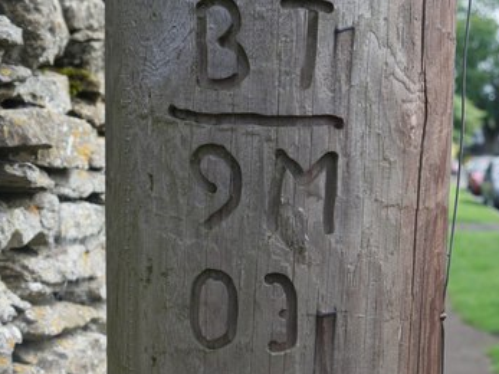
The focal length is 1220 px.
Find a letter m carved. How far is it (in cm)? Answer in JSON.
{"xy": [305, 181], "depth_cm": 84.0}
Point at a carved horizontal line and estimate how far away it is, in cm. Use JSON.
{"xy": [256, 118], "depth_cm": 83.7}
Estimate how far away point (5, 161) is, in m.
1.197
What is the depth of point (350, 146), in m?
0.841
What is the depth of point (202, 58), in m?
0.841
